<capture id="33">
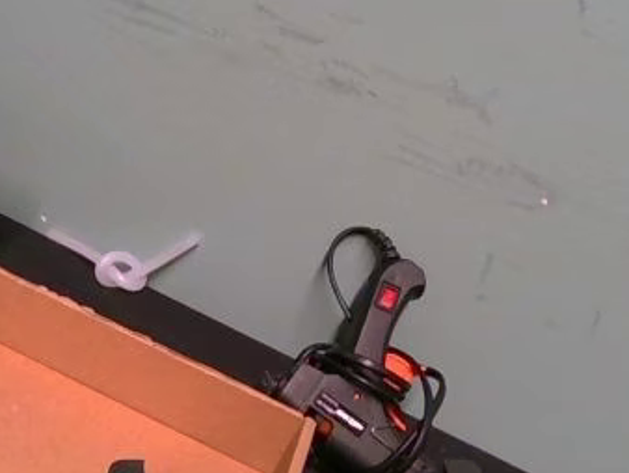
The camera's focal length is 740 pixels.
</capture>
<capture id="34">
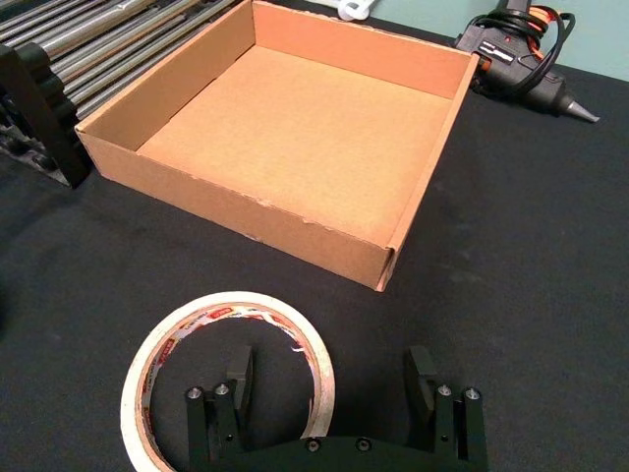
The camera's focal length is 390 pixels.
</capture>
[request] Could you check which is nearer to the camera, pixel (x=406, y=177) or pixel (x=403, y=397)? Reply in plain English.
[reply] Looking at pixel (x=406, y=177) and pixel (x=403, y=397), the camera sits closer to pixel (x=403, y=397).
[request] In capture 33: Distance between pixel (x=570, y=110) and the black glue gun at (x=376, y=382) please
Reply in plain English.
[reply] Straight-line distance, pixel (x=570, y=110) to the black glue gun at (x=376, y=382): 15.9cm.
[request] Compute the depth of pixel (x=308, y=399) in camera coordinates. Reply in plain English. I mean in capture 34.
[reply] Measured from the camera, pixel (x=308, y=399) is 17.7cm away.
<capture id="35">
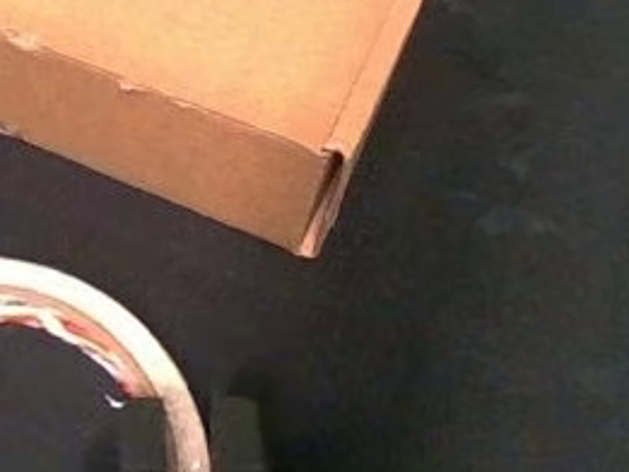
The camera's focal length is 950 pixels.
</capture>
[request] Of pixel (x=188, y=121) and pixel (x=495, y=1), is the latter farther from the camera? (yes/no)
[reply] yes
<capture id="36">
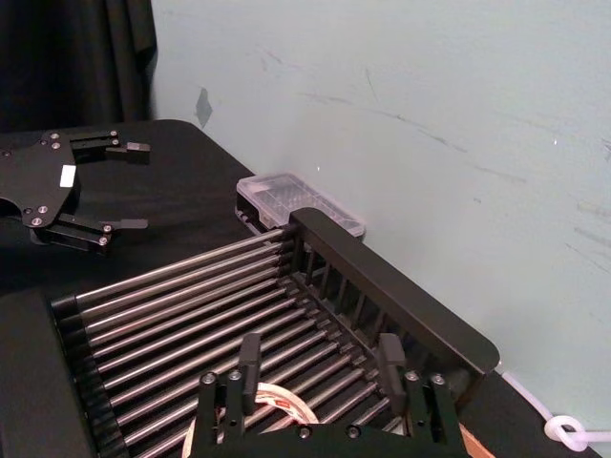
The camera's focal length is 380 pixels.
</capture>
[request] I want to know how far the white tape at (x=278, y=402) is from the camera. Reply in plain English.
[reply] The estimated depth of the white tape at (x=278, y=402) from the camera is 28.2cm.
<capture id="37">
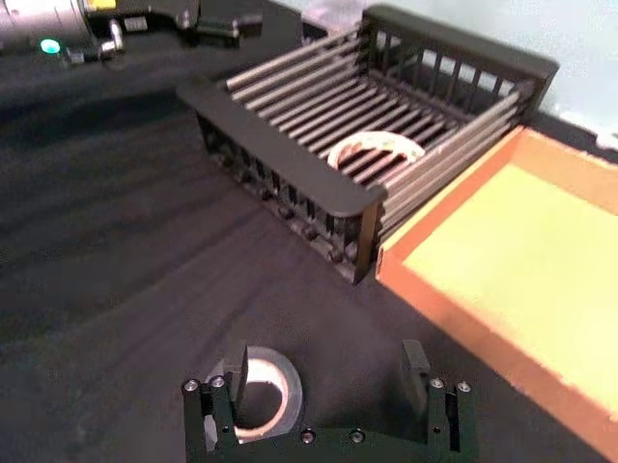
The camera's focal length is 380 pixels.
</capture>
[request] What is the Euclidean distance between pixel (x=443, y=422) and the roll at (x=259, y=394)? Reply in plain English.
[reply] The straight-line distance between pixel (x=443, y=422) and the roll at (x=259, y=394) is 13.1cm.
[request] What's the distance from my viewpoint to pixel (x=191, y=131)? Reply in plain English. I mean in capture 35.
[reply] The camera sees pixel (x=191, y=131) at a depth of 19.2cm.
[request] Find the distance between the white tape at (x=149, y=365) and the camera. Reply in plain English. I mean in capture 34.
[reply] From the lens, the white tape at (x=149, y=365) is about 17.6cm away.
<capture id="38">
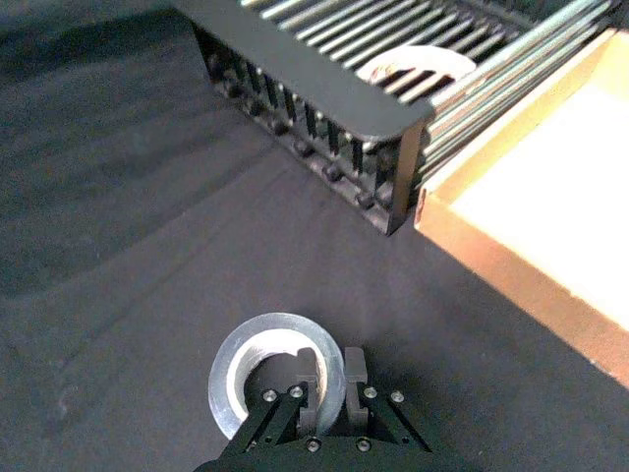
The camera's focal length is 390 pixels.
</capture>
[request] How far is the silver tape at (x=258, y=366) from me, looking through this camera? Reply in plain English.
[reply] The range from the camera to the silver tape at (x=258, y=366) is 20.0cm.
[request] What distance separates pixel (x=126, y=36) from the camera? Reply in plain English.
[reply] The distance between the lens and pixel (x=126, y=36) is 40.8cm.
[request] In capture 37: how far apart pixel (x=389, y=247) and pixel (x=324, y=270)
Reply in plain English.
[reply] The distance of pixel (x=389, y=247) from pixel (x=324, y=270) is about 5.9cm.
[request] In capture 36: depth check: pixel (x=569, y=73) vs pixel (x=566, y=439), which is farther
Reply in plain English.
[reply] Depth comparison of pixel (x=569, y=73) and pixel (x=566, y=439): the farther is pixel (x=566, y=439).
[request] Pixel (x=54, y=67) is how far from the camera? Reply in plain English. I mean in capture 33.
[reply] The range from the camera to pixel (x=54, y=67) is 41.5cm.
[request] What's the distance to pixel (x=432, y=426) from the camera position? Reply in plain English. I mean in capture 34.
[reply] The range from the camera to pixel (x=432, y=426) is 14.6cm.
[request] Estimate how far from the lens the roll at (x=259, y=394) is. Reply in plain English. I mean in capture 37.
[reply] The estimated depth of the roll at (x=259, y=394) from the camera is 23.9cm.
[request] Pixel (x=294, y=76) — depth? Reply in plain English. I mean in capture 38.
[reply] In camera coordinates, pixel (x=294, y=76) has a depth of 19.7cm.
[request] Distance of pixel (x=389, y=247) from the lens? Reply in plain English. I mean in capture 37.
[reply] The depth of pixel (x=389, y=247) is 26.5cm.
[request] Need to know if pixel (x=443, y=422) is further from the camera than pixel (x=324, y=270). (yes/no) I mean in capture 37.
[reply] no
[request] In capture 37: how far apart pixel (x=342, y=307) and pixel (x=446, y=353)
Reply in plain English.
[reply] A string stretched from pixel (x=342, y=307) to pixel (x=446, y=353) would measure 7.7cm.
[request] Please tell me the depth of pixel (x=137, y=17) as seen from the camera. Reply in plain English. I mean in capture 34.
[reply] Along the camera's viewing axis, pixel (x=137, y=17) is 25.6cm out.
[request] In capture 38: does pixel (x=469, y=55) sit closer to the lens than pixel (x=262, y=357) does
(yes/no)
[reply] no
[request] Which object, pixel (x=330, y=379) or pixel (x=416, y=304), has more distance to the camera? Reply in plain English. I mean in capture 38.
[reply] Given pixel (x=330, y=379) and pixel (x=416, y=304), the farther one from the lens is pixel (x=416, y=304).
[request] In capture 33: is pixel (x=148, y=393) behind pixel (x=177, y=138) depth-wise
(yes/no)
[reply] no
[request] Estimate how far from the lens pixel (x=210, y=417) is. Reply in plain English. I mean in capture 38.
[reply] Looking through the camera, pixel (x=210, y=417) is about 19.2cm away.
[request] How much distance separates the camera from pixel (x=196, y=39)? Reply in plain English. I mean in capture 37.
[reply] The distance between the lens and pixel (x=196, y=39) is 35.4cm.
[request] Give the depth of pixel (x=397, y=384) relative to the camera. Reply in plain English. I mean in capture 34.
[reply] The estimated depth of pixel (x=397, y=384) from the camera is 18.2cm.
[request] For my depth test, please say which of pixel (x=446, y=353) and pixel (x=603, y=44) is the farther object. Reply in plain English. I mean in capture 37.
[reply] Ranking pixel (x=446, y=353) and pixel (x=603, y=44) by depth, the farther comes out as pixel (x=603, y=44).
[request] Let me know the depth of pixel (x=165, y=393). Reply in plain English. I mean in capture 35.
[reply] The depth of pixel (x=165, y=393) is 18.5cm.
